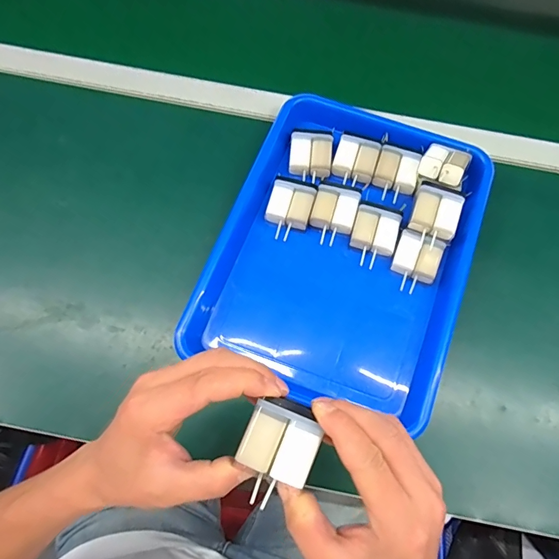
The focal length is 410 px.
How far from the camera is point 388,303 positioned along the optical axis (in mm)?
411

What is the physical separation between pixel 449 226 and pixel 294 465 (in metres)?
0.28

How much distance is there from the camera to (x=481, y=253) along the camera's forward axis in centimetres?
44.1

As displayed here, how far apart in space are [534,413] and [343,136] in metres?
0.36

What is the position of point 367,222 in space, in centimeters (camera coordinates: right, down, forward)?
(9.5, -6.0, 42.5)

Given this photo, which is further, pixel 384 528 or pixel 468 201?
pixel 468 201

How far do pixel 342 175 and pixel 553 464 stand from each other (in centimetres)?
36.4

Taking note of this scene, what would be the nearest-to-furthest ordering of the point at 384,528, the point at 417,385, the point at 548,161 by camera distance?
1. the point at 384,528
2. the point at 417,385
3. the point at 548,161

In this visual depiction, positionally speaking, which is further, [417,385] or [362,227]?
[362,227]

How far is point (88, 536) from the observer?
1.621 ft

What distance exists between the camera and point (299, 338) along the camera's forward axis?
1.351 feet

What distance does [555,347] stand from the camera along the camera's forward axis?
40.6cm

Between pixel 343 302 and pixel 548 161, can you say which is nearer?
pixel 343 302

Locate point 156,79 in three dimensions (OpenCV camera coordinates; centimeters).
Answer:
(-15.1, -24.8, 53.3)

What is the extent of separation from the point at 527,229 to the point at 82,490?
0.49 m

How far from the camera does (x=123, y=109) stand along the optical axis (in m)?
0.53

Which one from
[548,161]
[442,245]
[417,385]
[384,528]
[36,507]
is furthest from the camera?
[548,161]

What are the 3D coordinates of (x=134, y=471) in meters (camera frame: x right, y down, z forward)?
(-0.087, 0.117, 0.250)

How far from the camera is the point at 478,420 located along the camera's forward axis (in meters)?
0.39

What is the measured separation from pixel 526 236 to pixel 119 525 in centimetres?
58.4

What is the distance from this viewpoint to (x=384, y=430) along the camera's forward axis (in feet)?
0.77

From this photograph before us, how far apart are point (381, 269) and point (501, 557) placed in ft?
1.65

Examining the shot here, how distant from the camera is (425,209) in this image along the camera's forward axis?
1.317 ft
